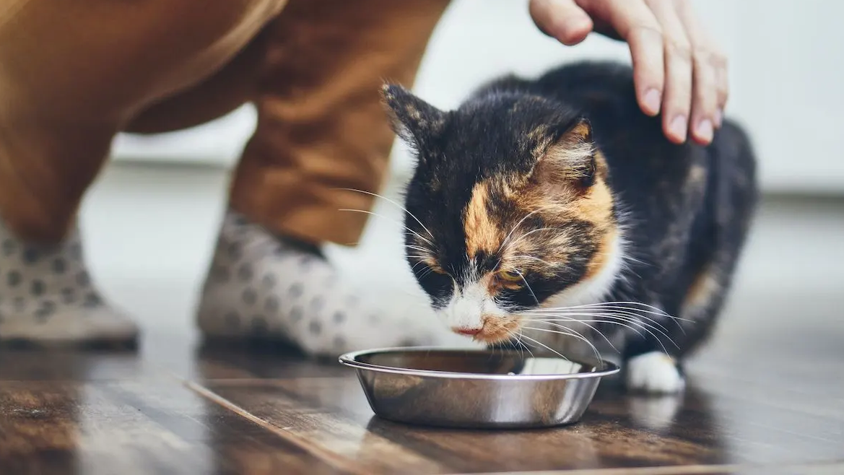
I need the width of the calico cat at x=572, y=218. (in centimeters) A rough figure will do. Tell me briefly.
Probably around 17 cm.
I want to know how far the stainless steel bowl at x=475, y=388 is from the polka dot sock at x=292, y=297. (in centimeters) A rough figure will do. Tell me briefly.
Best guess: 34 cm.
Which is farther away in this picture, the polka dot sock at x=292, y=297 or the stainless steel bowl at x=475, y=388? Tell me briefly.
The polka dot sock.
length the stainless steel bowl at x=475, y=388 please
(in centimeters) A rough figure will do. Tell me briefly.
Approximately 14 cm.
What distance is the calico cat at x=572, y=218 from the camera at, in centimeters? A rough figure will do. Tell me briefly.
Close to 92 cm.
